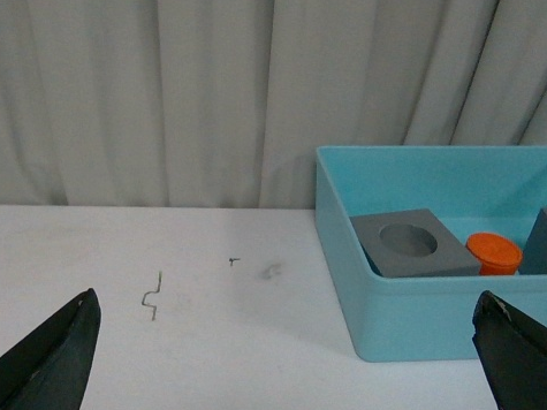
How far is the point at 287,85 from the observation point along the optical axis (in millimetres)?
496

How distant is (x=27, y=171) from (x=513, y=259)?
544 mm

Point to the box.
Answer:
[420,314]

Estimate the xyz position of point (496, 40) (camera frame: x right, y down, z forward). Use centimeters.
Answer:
(23.3, -17.2, 49.7)

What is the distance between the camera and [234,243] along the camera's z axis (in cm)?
53.9

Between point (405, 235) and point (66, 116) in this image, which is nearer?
point (405, 235)

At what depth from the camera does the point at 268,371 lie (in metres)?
0.392

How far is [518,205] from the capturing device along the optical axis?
614mm

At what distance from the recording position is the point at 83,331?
8.9 centimetres

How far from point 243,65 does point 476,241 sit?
0.290 metres

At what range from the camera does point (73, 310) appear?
0.286ft

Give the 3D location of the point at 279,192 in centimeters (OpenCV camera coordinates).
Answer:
(0.6, -1.6, 59.2)

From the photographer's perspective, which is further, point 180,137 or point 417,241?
point 180,137

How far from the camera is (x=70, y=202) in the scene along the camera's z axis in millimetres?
573

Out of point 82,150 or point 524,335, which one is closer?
point 524,335

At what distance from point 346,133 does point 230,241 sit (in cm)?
18.5

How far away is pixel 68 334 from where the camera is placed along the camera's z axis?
81mm

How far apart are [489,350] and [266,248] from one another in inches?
17.35
